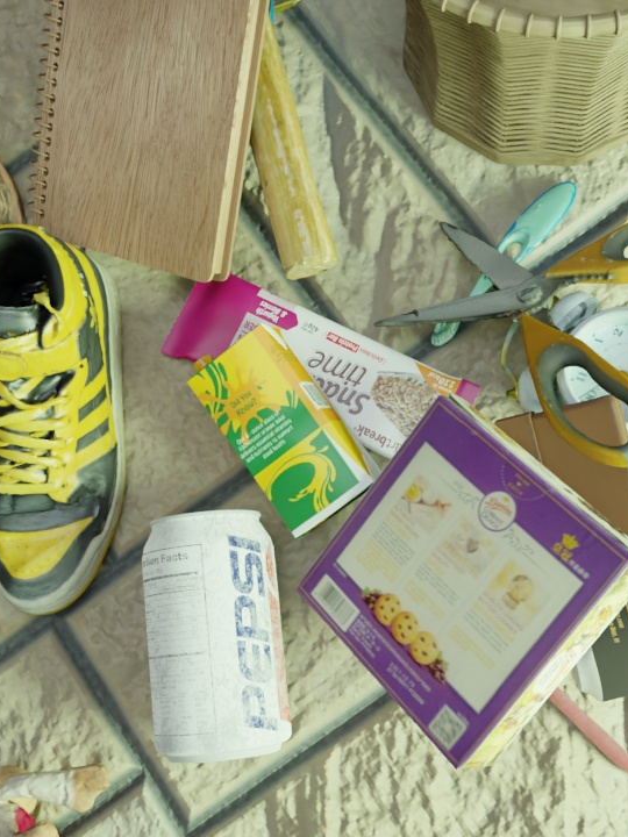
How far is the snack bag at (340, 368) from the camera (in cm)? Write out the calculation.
Edges: (206, 284), (473, 402)
Physical size across the view ≈ 18.5 cm
Size in the image = sqrt((473 - 206)^2 + (402 - 284)^2) = 292 px
Focal length ≈ 1070 px
Depth = focal length * physical size / size in the image = 1070 * 18.5 / 292 = 67.8 cm
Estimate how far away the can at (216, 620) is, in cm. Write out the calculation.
Edges: (202, 512), (226, 760)
Physical size across the view ≈ 14.5 cm
Size in the image = sqrt((226 - 202)^2 + (760 - 512)^2) = 249 px
Depth = focal length * physical size / size in the image = 1070 * 14.5 / 249 = 62.3 cm
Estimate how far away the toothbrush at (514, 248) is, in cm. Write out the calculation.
Edges: (576, 184), (430, 338)
Physical size across the view ≈ 13.3 cm
Size in the image = sqrt((576 - 430)^2 + (338 - 184)^2) = 212 px
Depth = focal length * physical size / size in the image = 1070 * 13.3 / 212 = 67.1 cm
